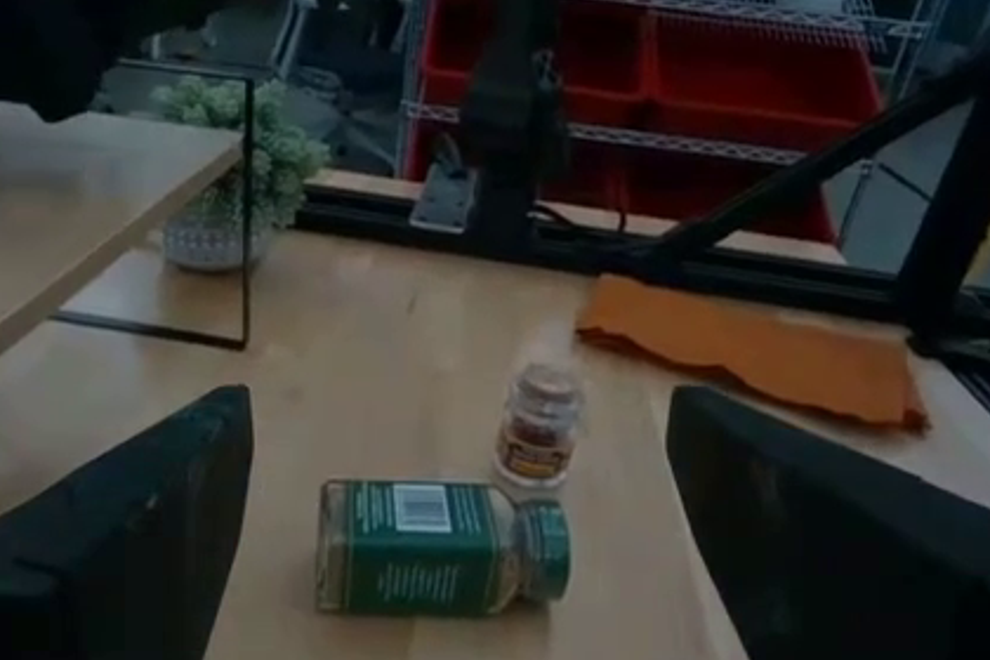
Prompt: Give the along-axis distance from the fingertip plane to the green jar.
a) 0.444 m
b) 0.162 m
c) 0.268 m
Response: b)

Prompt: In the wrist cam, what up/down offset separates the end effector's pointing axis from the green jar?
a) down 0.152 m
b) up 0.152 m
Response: a)

